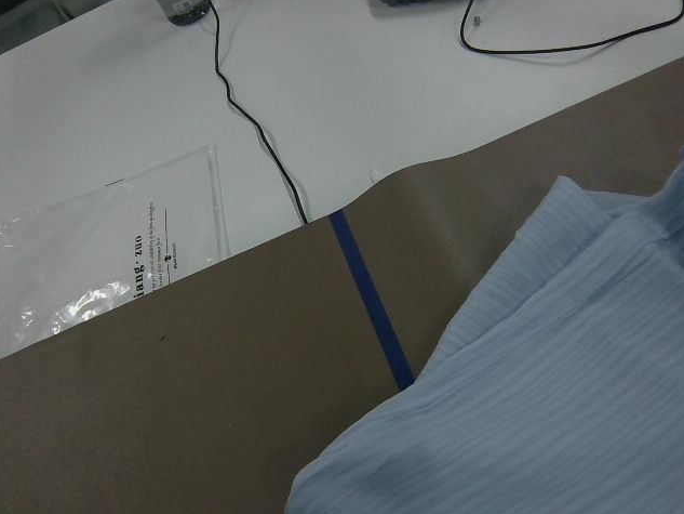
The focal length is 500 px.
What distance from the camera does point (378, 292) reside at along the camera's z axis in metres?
0.30

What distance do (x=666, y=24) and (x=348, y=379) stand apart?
0.48 meters

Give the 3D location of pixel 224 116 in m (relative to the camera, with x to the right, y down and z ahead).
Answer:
(-0.139, -0.166, 0.595)

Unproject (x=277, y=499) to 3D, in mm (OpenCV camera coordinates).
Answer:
(-33, 124, 256)

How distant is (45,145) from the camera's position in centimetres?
66.2

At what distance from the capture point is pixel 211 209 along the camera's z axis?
522 millimetres

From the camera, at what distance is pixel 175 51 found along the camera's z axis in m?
0.69

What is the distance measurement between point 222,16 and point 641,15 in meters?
0.52

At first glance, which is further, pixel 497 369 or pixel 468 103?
pixel 468 103

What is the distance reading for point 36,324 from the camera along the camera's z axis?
0.50 m

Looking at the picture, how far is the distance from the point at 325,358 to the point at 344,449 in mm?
61

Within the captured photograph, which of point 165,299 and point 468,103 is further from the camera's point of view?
point 468,103

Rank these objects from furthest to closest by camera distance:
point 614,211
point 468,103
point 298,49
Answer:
1. point 298,49
2. point 468,103
3. point 614,211

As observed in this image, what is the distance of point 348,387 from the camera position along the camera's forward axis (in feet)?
0.90

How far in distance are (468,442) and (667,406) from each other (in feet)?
0.29

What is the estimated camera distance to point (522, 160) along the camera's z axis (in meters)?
0.32

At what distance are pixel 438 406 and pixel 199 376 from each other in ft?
0.48

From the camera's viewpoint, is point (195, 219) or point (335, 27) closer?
point (195, 219)

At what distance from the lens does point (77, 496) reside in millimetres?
286

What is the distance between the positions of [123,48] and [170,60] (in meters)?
0.10

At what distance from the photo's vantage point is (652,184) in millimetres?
289

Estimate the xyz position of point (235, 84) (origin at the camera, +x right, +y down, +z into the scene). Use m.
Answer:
(-0.132, -0.212, 0.621)

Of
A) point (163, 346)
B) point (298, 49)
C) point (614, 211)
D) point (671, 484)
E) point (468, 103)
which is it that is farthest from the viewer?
point (298, 49)
